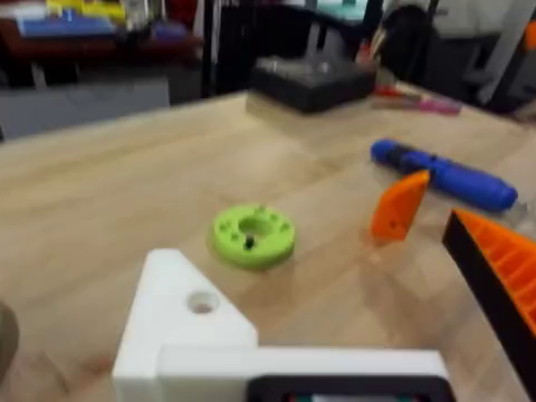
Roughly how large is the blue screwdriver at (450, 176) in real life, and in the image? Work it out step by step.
Actual size ~ 20.3 cm
Endpoints: (372, 146), (514, 202)
Size in pixels = sqrt((514 - 372)**2 + (202 - 146)**2) = 153 px
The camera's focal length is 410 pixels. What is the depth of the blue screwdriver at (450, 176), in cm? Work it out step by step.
Distance from the camera = focal length * actual size / size in pixels = 410 * 20.3 / 153 = 54.4 cm
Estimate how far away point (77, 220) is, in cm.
44.2
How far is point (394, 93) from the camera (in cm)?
90.5
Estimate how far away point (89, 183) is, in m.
0.501
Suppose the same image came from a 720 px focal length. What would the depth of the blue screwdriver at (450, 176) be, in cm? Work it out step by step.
Distance from the camera = focal length * actual size / size in pixels = 720 * 20.3 / 153 = 95.5 cm
